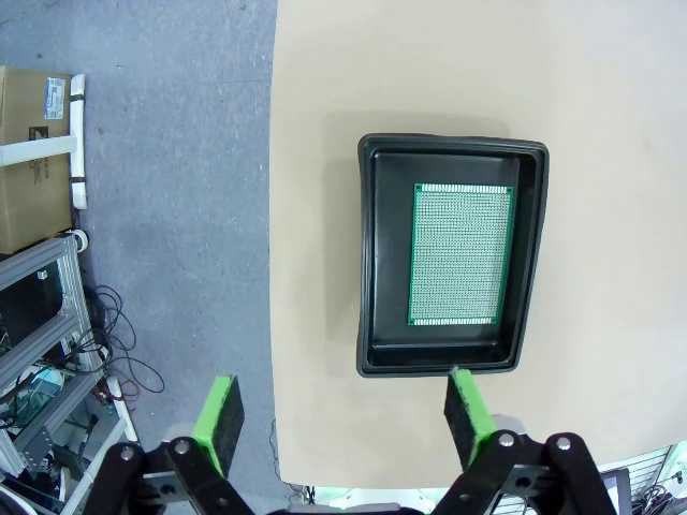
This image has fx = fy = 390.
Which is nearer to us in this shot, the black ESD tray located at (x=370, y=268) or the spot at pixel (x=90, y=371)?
black ESD tray located at (x=370, y=268)

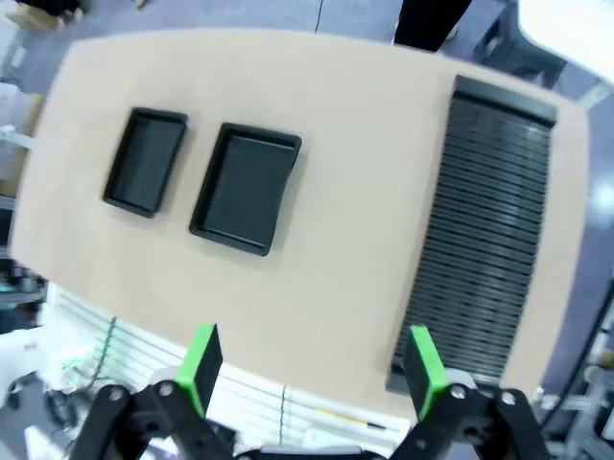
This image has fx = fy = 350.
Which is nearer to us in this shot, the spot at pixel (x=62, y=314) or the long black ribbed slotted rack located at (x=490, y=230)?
long black ribbed slotted rack located at (x=490, y=230)

